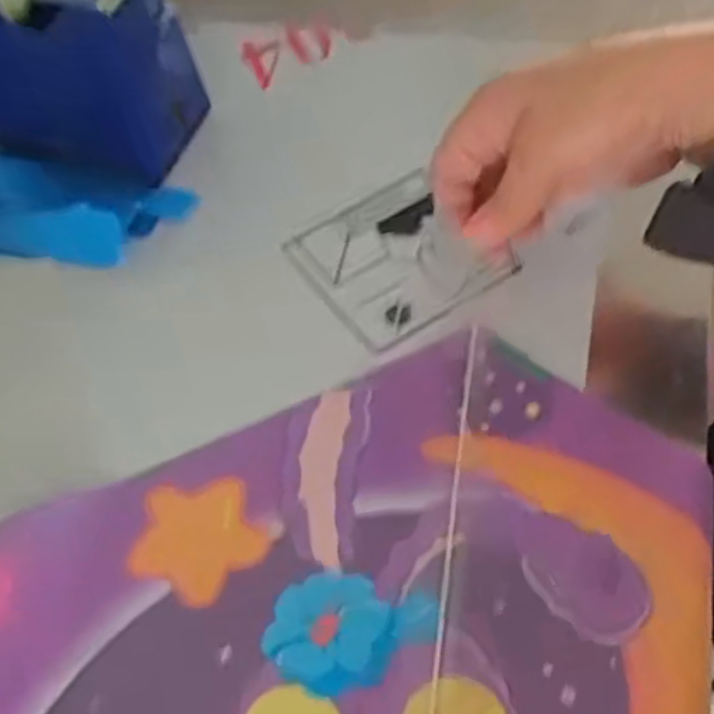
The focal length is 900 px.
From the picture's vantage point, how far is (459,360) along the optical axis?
0.442 meters

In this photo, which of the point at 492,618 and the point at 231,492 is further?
the point at 231,492

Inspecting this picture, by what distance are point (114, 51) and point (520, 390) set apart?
0.273 metres

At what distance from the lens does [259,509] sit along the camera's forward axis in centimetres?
41.2

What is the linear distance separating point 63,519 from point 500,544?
19.2cm

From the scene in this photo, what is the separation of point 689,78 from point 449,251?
0.141 m

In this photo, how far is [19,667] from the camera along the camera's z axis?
0.369m

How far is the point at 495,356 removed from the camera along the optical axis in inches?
17.20

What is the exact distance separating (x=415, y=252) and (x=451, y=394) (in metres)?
0.088

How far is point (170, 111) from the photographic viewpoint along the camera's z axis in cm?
53.4

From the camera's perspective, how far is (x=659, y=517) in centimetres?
38.5

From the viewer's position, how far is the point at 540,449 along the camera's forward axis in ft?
1.351

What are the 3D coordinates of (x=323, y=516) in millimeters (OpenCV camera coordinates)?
(-15, 73, 404)

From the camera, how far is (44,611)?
14.78 inches

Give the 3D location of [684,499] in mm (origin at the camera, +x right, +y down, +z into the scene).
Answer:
(146, 63, 390)

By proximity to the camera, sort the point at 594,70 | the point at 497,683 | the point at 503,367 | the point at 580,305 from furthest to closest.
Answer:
the point at 580,305 > the point at 503,367 > the point at 594,70 > the point at 497,683

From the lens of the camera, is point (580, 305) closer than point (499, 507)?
No

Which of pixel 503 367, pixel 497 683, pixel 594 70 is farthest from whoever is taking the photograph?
pixel 503 367

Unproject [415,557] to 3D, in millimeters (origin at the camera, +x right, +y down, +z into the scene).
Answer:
(26, 88, 388)

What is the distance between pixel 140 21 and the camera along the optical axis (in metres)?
0.486

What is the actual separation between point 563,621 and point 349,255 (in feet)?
0.731

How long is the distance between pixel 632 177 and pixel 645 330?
4.00 inches
